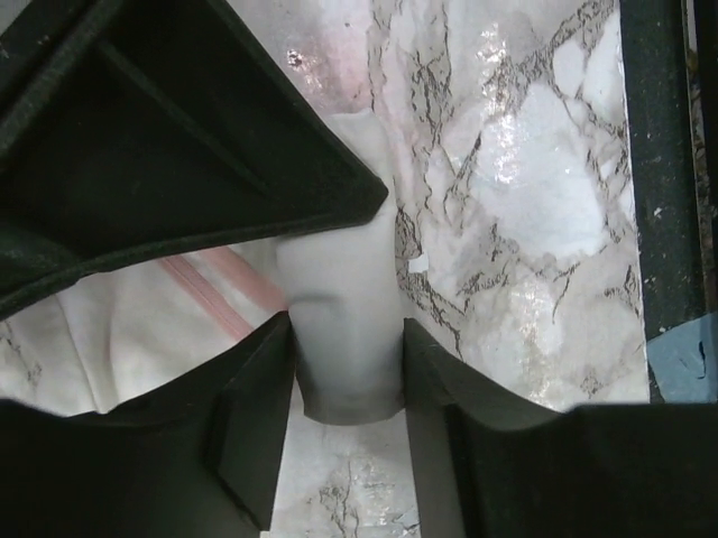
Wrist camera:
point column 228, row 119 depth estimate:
10.2 cm.
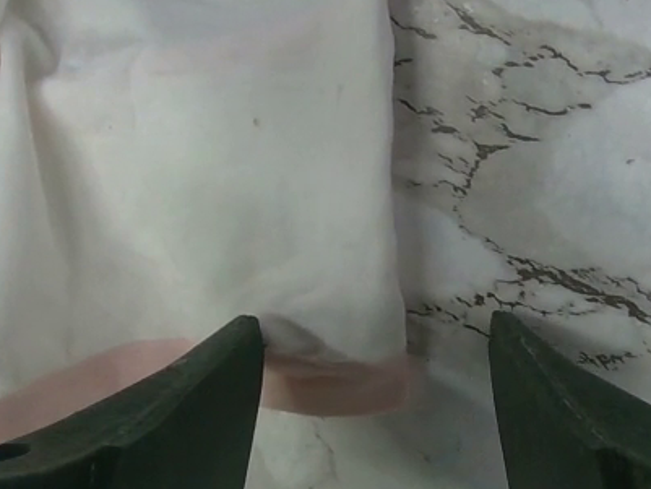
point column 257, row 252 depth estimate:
15.5 cm.
